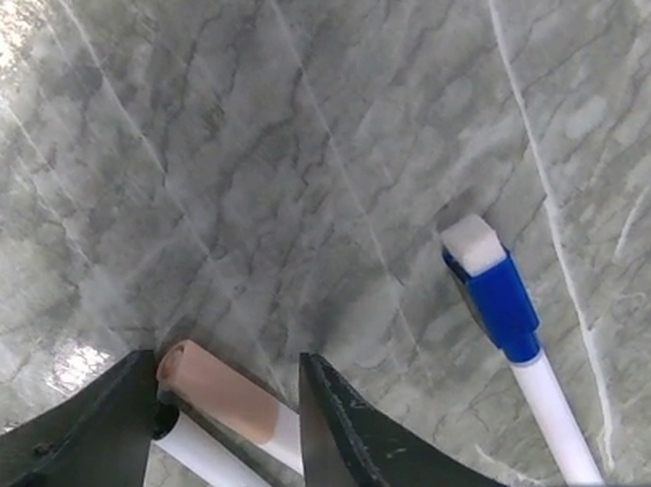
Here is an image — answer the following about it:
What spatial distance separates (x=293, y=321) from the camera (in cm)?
15.1

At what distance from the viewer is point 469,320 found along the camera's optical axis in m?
0.164

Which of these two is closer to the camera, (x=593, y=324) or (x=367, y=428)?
(x=367, y=428)

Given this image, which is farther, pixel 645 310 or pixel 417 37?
pixel 645 310

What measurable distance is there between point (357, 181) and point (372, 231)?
13mm

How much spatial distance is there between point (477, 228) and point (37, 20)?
98 millimetres

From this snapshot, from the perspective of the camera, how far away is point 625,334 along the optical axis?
178 millimetres

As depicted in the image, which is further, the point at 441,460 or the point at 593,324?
the point at 593,324

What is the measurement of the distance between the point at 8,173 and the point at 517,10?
0.348ft

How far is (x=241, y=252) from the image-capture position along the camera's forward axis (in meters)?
0.141

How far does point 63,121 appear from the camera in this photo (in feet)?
0.393

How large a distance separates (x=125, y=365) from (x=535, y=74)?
104 millimetres

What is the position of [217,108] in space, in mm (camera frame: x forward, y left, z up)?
(126, 22, 27)

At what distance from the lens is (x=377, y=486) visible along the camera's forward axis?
0.071 meters

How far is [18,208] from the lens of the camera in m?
0.124

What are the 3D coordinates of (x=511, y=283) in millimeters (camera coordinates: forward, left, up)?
(145, -41, -9)

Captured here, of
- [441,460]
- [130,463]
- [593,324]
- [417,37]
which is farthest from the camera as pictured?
[593,324]

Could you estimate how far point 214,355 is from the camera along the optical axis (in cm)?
14.6

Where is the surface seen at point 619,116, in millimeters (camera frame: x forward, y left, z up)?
(149, -64, 27)

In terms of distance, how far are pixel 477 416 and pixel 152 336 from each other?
0.093 m

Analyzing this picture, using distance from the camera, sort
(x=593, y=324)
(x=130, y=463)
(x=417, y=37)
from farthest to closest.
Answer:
(x=593, y=324) > (x=417, y=37) > (x=130, y=463)

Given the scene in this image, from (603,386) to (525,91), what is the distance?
92mm

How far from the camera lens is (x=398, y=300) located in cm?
15.6
